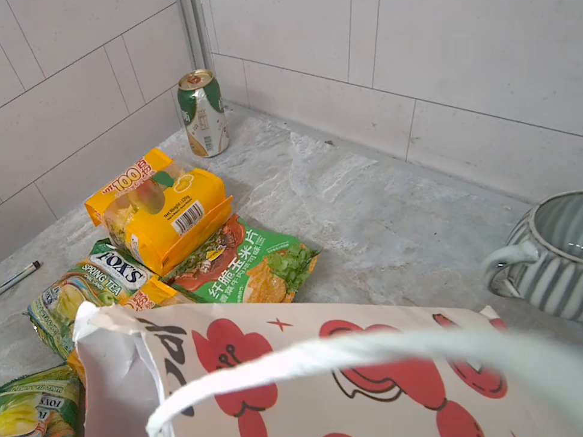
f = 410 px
Query: Camera-to-pixel (402, 193) range (cm)? Leave out the unit.
Result: 56.9
Query: depth from camera for pixel (68, 67)
Answer in cm. Leave out the unit.
Result: 60.1
Query: Taking depth into account, what's the distance between pixel (346, 131) and pixel (17, 373) (cm)? Leave out the unit.
Result: 56.8
Query: Need depth of pixel (433, 208) from the camera. Answer in cm. Leave out the unit.
Result: 54.7
